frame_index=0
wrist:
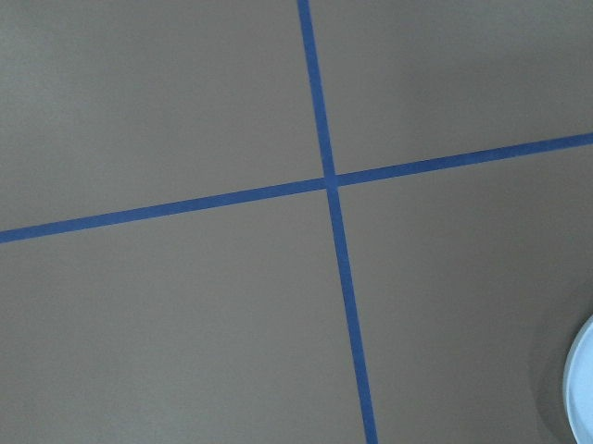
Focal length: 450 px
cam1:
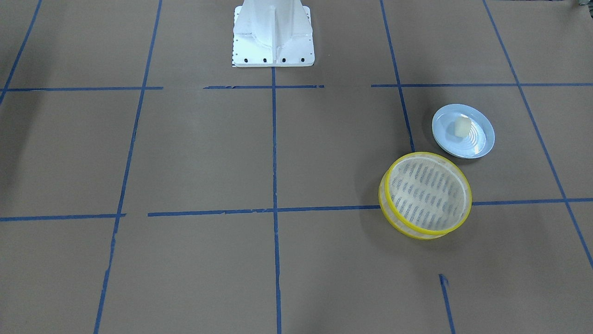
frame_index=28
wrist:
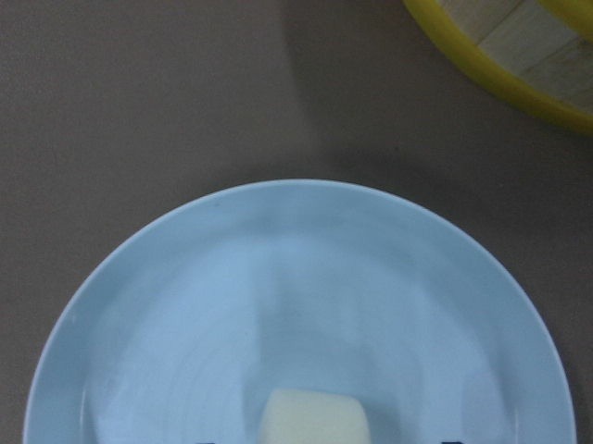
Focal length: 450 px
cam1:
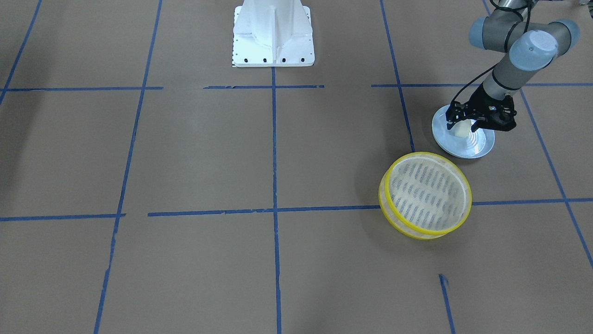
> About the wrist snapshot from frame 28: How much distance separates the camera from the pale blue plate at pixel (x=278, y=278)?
0.187 m.
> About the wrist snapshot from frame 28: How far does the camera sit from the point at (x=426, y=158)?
Its depth is about 0.197 m.
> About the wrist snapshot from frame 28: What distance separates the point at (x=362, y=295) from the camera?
Close to 0.188 m.
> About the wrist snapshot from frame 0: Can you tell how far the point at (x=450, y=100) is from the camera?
Maybe 0.390 m.
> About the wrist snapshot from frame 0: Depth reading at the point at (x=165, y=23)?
The depth is 0.385 m.
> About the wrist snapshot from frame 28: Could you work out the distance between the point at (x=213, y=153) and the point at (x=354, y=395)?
Approximately 0.117 m.
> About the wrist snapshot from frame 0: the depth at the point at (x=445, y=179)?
That's 0.393 m.
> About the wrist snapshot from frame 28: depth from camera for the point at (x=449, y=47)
It's about 0.190 m away.
